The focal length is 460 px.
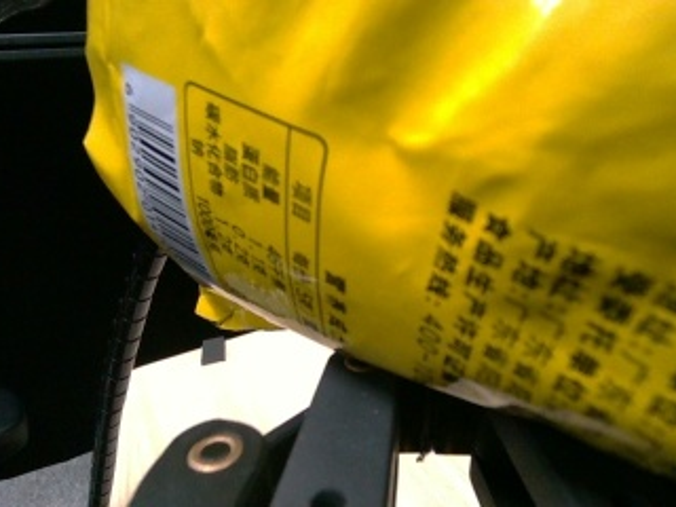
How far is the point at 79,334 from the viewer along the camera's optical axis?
0.857 meters

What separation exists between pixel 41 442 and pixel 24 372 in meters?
0.204

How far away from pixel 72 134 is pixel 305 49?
2.388 ft

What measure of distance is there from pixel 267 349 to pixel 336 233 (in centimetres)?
38.4

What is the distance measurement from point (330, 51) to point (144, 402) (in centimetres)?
38.8

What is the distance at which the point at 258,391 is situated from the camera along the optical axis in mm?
369

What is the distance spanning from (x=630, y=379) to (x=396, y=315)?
2.8cm

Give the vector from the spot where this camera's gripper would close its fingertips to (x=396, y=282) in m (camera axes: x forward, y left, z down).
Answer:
(-0.054, 0.009, -0.003)

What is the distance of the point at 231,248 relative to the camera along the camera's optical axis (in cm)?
7.2

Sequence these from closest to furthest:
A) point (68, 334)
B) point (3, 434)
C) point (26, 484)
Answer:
1. point (3, 434)
2. point (68, 334)
3. point (26, 484)

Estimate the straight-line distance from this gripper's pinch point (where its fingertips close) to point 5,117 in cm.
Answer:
69.9

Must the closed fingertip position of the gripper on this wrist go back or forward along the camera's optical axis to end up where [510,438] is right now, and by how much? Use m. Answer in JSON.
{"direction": "back", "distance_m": 0.050}

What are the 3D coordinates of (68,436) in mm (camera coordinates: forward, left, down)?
(979, 553, 377)

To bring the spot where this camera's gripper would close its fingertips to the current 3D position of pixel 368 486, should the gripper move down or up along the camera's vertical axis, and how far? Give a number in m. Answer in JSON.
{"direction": "down", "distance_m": 0.021}

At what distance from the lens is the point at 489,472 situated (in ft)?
0.225

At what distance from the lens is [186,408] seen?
0.362 metres

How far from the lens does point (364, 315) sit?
0.064 metres

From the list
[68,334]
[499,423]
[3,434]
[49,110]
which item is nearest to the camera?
[499,423]

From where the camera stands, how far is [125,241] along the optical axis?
79.7cm

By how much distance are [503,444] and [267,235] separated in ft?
0.145

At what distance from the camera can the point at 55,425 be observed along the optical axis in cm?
94.9

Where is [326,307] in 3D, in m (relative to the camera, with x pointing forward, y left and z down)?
(0.068, 0.002, 0.008)

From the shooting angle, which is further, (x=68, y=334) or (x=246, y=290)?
(x=68, y=334)

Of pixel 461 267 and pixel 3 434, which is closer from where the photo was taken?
pixel 461 267

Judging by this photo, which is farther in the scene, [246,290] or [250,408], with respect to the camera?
[250,408]

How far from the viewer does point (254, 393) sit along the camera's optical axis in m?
0.368

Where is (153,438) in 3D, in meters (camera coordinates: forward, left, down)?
(0.336, 0.131, 0.132)
